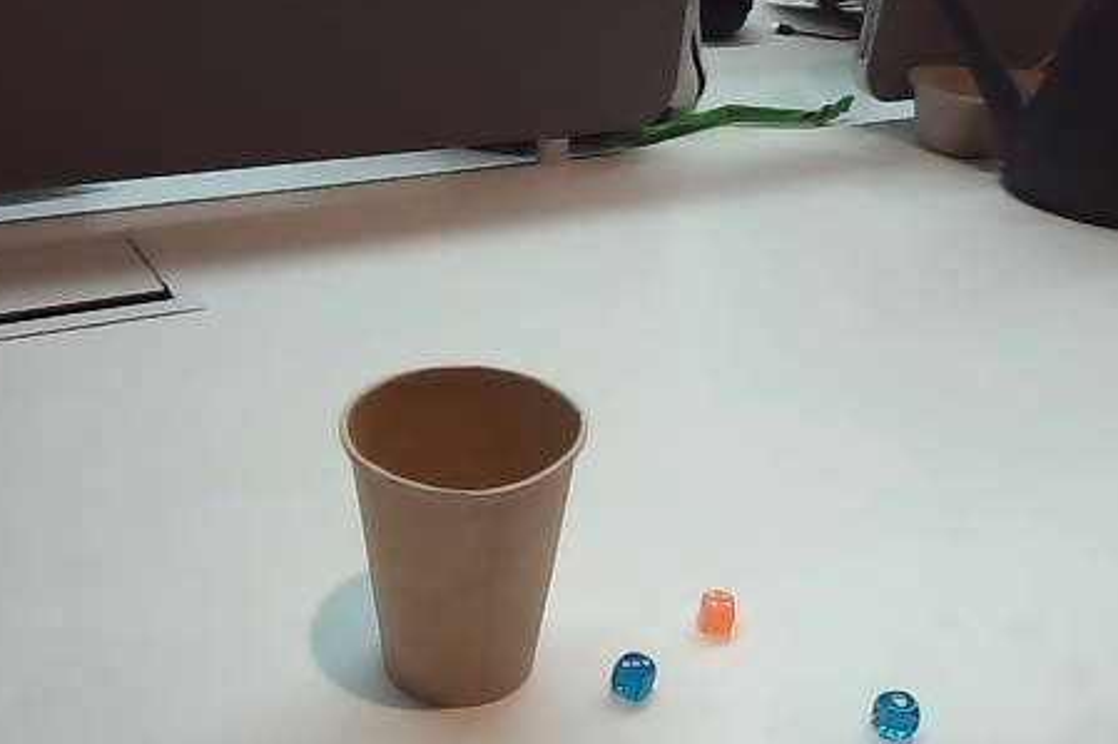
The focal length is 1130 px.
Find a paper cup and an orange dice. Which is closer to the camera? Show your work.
Paper cup: at (461, 528), depth ≈ 31.6 cm
Orange dice: at (713, 613), depth ≈ 41.0 cm
Compare the depths: 31.6 < 41.0
Closer: paper cup
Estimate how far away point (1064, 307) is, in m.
0.697
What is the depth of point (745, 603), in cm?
42.9
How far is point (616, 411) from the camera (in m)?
0.547
